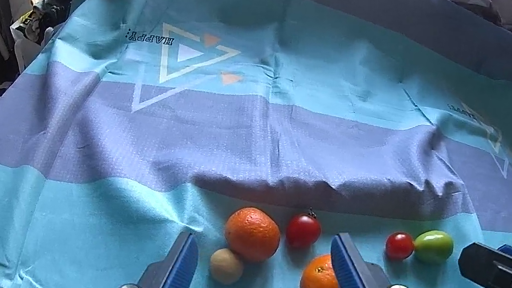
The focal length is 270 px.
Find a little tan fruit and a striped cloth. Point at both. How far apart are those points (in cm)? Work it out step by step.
Little tan fruit: pixel (226, 266), depth ≈ 18.4 cm
Striped cloth: pixel (98, 217), depth ≈ 19.7 cm
Gap across the image ≈ 11.7 cm
Depth gap = 19.7 - 18.4 = 1.3 cm
Straight-line distance = √(gap across the image² + depth gap²) = √(11.7² + 1.3²) = 11.8 cm
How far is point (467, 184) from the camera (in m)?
0.310
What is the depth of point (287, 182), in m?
0.228
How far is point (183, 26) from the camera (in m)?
0.392
